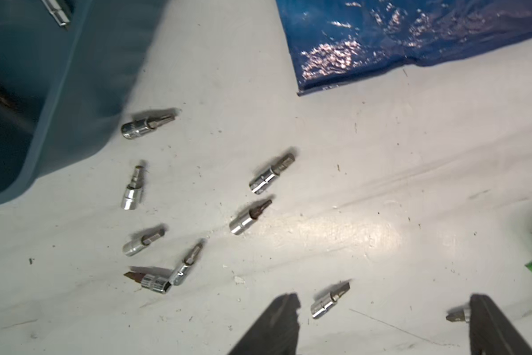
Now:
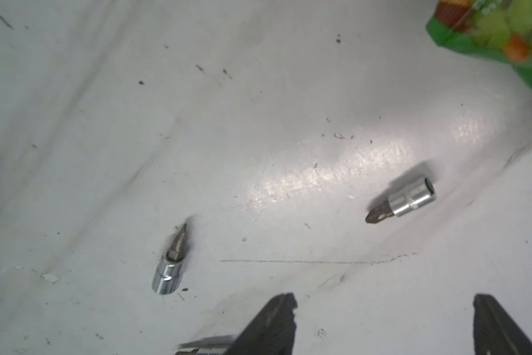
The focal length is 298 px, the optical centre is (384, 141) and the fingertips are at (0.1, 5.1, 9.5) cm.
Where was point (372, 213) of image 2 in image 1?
[451, 315]
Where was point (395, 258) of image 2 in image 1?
[446, 345]
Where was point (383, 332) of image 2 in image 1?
out of view
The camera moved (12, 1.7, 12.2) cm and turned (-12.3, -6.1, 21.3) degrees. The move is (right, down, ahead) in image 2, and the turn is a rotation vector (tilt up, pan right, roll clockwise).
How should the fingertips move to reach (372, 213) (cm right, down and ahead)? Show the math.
Match in image 1: (451, 315)
Lens distortion: small
Without the rotation = (451, 315) rotated by (12.3, 6.1, -21.3) degrees = (523, 205)
Disparity in x = 523 − 372 = 151 px
Pixels from centre = 523 − 384 = 139 px
Depth = (focal length × move right − pixels from centre × move ahead) / disparity = (298 × 12 − 139 × 12.2) / 151 = (3576 − 1695.8) / 151 = 1880.2 / 151 = 12.5 cm
Right of the camera ≈ -0.5 cm
Down from the camera ≈ 2.8 cm
Offset = (right, down, depth) − fingertips = (-0.5, 2.8, 12.5) − (0.1, 5.1, 9.5) = (-0.6, -2.3, 3.0) cm
Between the fingers? no
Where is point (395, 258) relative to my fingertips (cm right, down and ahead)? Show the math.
Match in image 1: (446, 345)
Lens distortion: small
Without the rotation = (446, 345) rotated by (12.3, 6.1, -21.3) degrees = (526, 231)
Disparity in x = 526 − 395 = 131 px
Pixels from centre = 526 − 384 = 142 px
Depth = (focal length × move right − pixels from centre × move ahead) / disparity = (298 × 12 − 142 × 12.2) / 131 = (3576 − 1732.4) / 131 = 1843.6 / 131 = 14.1 cm
Right of the camera ≈ 0.5 cm
Down from the camera ≈ 5.2 cm
Offset = (right, down, depth) − fingertips = (0.5, 5.2, 14.1) − (0.1, 5.1, 9.5) = (0.4, 0.1, 4.6) cm
Between the fingers? no
